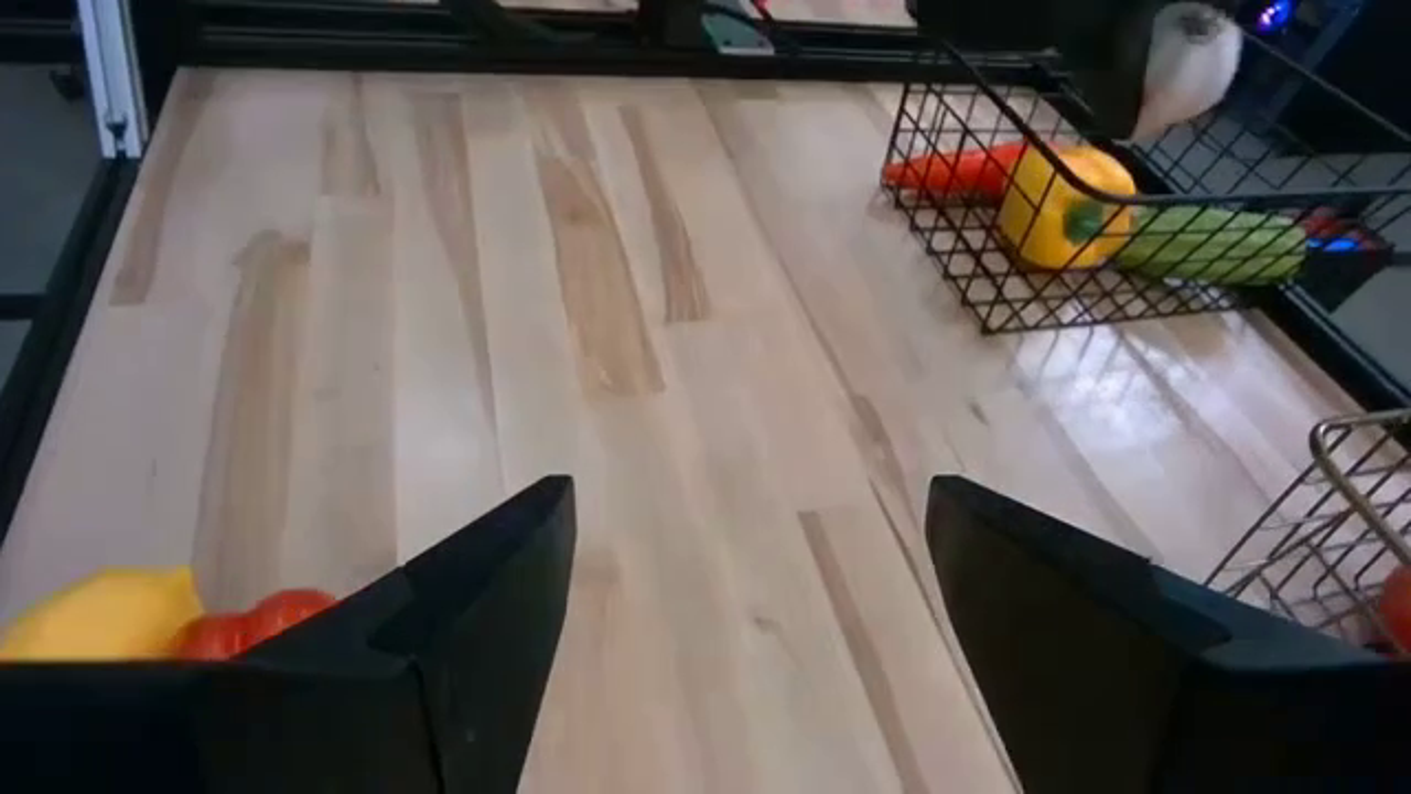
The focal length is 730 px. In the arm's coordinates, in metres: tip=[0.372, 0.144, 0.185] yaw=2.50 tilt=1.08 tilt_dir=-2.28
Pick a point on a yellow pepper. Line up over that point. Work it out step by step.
Yellow pepper: at (1065, 239)
Going straight down, the gripper lands: below the picture
Error right in the picture ≈ 0.246 m
Error up in the picture ≈ 0.326 m
Picture right, in the arm's axes = (cos(yaw), sin(yaw)) = (cos(2.50), sin(2.50)) = (-0.801, 0.598)
Picture up, in the arm's axes = (-sin(yaw), cos(yaw)) = (-0.598, -0.801)
Move = error right × picture right + error up × picture up = 0.246 × (-0.801, 0.598) + 0.326 × (-0.598, -0.801) = (-0.392, -0.114) m
New position = tip + move = (0.372, 0.144) + (-0.392, -0.114) = (-0.020, 0.030) m
Distance to move = √((-0.392)² + (-0.114)²) = 0.408 m
Lined up to begin with (within 0.02 m)? 0.408 ≥ 0.02, so no
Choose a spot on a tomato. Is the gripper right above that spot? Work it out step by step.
Tomato: at (217, 631)
Going straight down, the gripper lands: below the picture
Error right in the picture ≈ -0.143 m
Error up in the picture ≈ 0.029 m
Picture right, in the arm's axes = (cos(yaw), sin(yaw)) = (cos(2.50), sin(2.50)) = (-0.801, 0.598)
Picture up, in the arm's axes = (-sin(yaw), cos(yaw)) = (-0.598, -0.801)
Move = error right × picture right + error up × picture up = -0.143 × (-0.801, 0.598) + 0.029 × (-0.598, -0.801) = (0.097, -0.109) m
New position = tip + move = (0.372, 0.144) + (0.097, -0.109) = (0.469, 0.035) m
Distance to move = √(0.097² + (-0.109)²) = 0.146 m
Lined up (within 0.02 m)? 0.146 ≥ 0.02, so no
